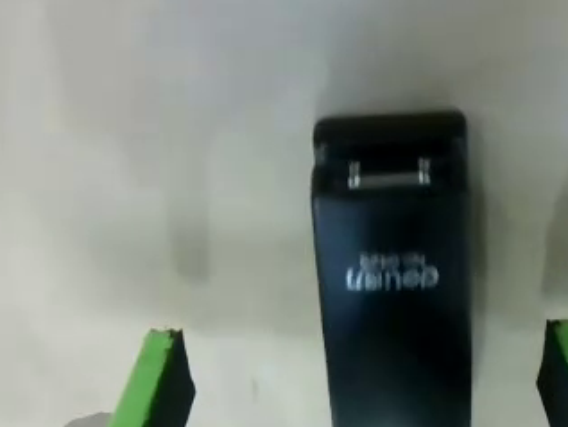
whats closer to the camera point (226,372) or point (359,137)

I'd say point (359,137).

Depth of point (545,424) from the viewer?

Maybe 17.3 cm.

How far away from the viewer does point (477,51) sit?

12.5 cm.

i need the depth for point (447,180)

Its depth is about 11.0 cm.

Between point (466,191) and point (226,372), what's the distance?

Best guess: 9.6 cm.

